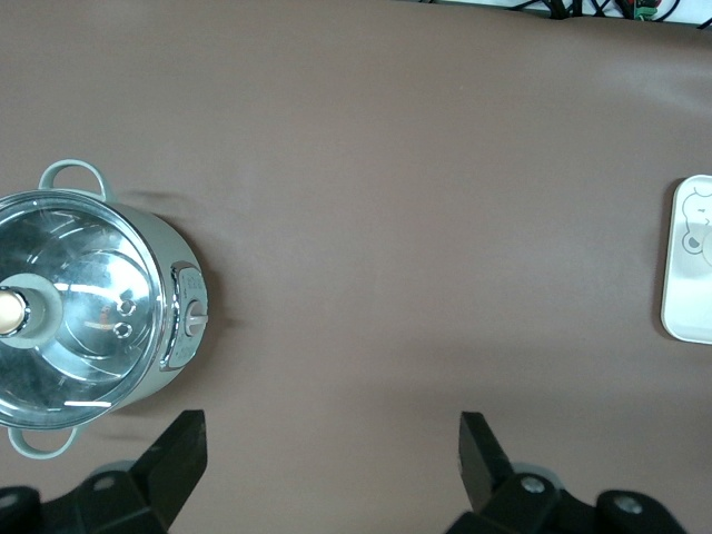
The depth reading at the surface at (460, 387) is 56.3cm.
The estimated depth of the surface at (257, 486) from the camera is 55.5cm.
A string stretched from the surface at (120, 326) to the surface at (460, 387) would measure 42.8cm.
